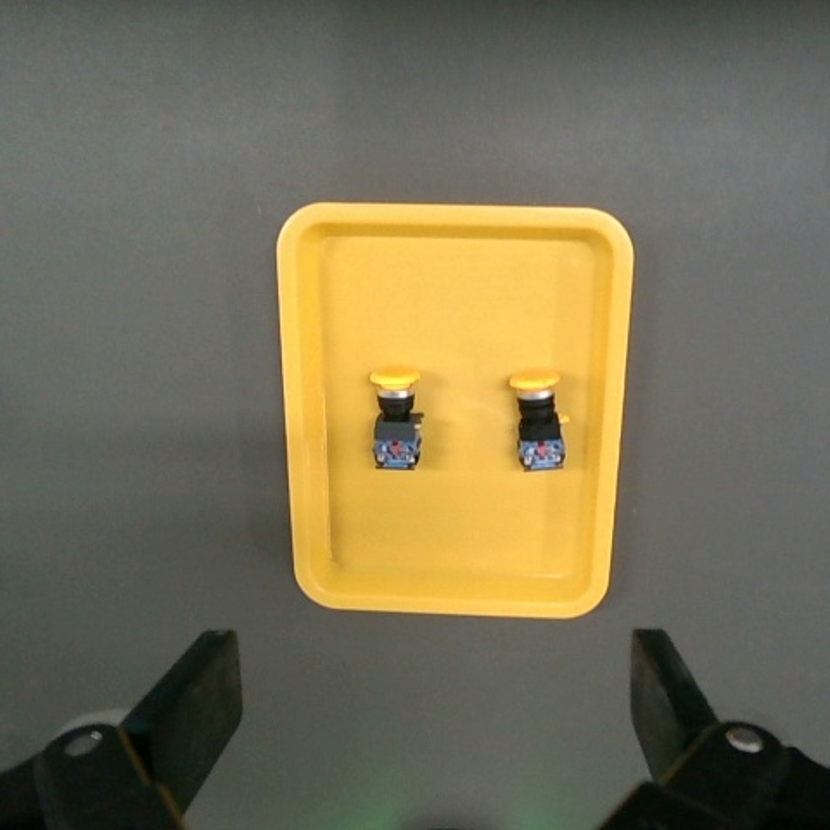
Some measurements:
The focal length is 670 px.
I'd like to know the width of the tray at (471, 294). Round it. I'd put it at 26 centimeters.
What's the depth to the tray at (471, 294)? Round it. Maybe 53 centimeters.
